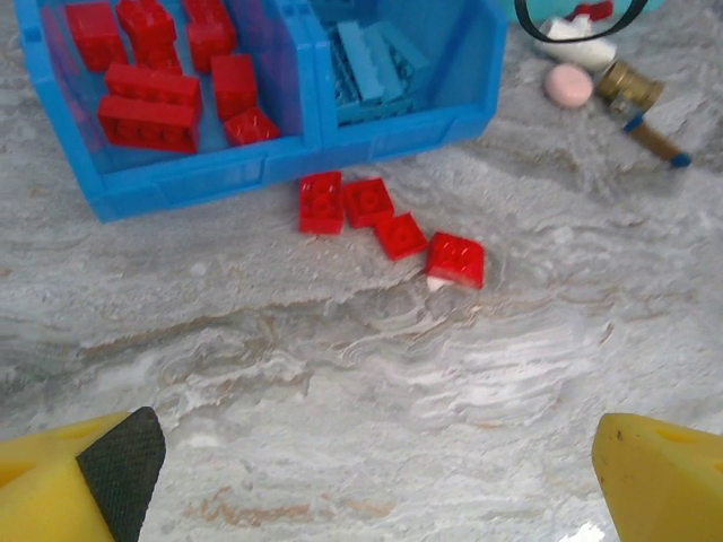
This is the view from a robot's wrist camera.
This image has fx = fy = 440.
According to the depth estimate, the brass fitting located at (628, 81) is 45 centimetres from the camera.
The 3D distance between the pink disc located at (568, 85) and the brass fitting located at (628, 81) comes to 6 centimetres.
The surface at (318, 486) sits 27 centimetres from the camera.
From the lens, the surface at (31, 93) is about 34 centimetres away.
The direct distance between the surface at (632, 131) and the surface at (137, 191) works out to 47 centimetres.
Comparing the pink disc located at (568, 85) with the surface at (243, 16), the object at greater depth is the pink disc located at (568, 85).
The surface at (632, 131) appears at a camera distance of 46 centimetres.
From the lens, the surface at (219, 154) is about 29 centimetres away.
